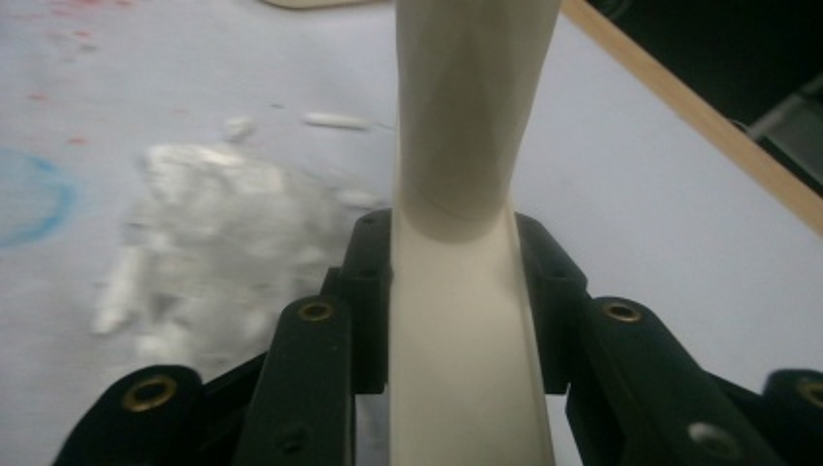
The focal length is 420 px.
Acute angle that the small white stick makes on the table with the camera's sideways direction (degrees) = 4
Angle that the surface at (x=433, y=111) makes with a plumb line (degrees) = 0
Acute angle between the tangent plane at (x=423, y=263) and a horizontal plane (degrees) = 17
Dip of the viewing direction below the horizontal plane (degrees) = 54
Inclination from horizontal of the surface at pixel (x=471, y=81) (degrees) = 83
